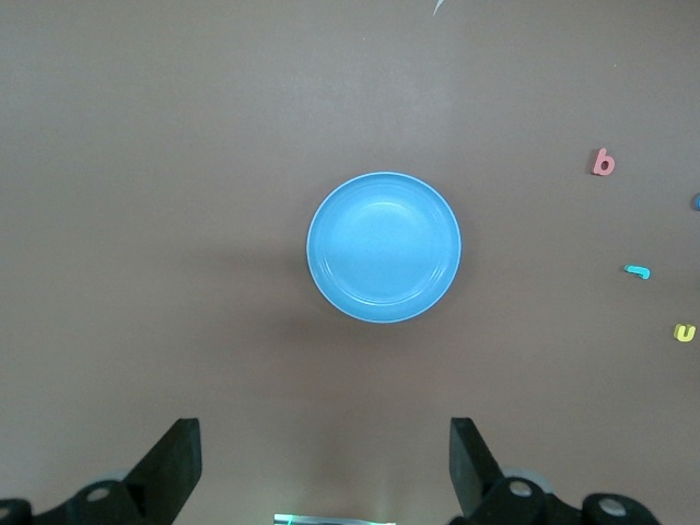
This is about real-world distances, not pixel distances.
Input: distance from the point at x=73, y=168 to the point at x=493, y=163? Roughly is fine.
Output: 540 millimeters
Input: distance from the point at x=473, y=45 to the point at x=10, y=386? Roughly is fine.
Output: 786 millimeters
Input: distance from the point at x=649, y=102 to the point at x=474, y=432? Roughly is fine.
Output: 574 millimeters
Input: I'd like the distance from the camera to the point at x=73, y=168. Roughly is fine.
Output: 540 millimeters
